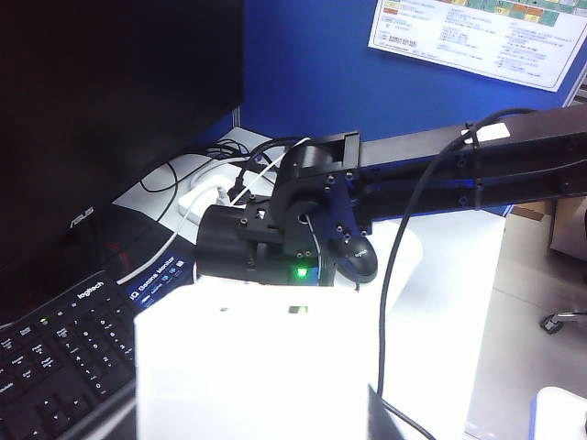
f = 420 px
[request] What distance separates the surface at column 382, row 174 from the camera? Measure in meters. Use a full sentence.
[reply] The scene depth at the surface at column 382, row 174 is 0.271 m.
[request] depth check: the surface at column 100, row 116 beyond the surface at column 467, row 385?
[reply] no
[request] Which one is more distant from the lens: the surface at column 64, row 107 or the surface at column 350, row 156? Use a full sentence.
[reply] Seen from the camera, of the surface at column 64, row 107 and the surface at column 350, row 156 the further one is the surface at column 64, row 107.
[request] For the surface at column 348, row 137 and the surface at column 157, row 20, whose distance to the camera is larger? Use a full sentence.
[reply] Of the surface at column 348, row 137 and the surface at column 157, row 20, the one sitting further away is the surface at column 157, row 20.
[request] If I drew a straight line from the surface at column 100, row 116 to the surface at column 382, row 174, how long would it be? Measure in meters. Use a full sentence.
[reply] In the real scene, the surface at column 100, row 116 and the surface at column 382, row 174 are separated by 0.273 m, point to point.
